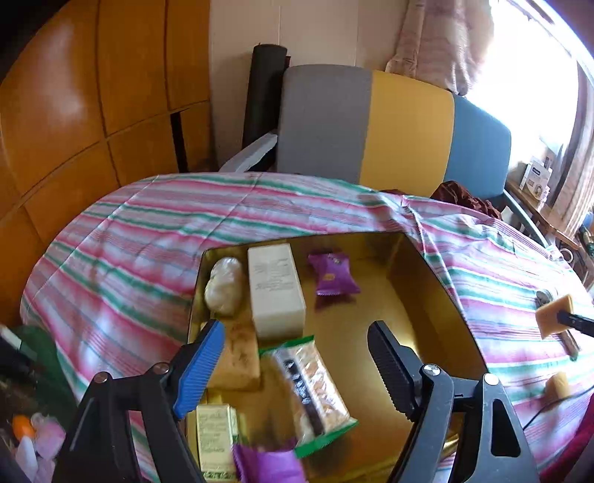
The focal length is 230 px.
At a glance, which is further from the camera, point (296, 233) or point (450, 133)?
point (450, 133)

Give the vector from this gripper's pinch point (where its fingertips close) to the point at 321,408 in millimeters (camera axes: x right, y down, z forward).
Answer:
(22, 87, 28)

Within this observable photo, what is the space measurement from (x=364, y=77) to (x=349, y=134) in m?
0.279

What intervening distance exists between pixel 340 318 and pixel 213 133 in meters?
1.356

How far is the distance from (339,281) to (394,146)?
0.804 meters

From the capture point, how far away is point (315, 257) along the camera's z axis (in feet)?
0.989

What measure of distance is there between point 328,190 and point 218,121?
1.098 meters

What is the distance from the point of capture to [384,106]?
0.722 meters

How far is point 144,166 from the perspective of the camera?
0.745 m

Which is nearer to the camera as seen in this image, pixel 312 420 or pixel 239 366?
pixel 312 420

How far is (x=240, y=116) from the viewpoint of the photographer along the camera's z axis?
3.644 feet

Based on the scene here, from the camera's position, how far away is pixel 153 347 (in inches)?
8.62

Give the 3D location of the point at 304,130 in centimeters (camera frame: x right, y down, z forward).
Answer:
(4.2, -55.0, 85.6)

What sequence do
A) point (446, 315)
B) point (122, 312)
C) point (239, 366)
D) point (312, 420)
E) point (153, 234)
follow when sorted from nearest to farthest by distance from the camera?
point (312, 420)
point (239, 366)
point (446, 315)
point (122, 312)
point (153, 234)

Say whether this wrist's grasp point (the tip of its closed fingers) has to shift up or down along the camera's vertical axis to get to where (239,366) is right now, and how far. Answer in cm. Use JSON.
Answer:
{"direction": "down", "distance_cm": 5.9}

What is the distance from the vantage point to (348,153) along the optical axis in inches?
33.96

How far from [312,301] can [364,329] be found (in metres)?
0.072

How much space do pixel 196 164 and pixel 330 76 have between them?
81.5 cm

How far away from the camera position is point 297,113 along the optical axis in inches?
32.46

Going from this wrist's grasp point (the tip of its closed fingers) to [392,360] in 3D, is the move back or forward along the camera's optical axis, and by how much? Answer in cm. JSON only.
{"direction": "back", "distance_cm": 5.0}

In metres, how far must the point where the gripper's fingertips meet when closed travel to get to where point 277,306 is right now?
0.083

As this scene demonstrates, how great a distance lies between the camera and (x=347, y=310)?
0.269 meters

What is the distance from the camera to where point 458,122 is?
657 millimetres

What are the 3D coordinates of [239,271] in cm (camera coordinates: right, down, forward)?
(-6.7, 1.3, 27.0)

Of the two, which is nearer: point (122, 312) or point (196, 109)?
point (122, 312)

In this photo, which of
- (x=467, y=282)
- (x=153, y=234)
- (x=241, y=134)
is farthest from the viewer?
(x=241, y=134)

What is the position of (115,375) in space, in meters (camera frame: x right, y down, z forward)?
(-0.213, 0.136, 0.181)
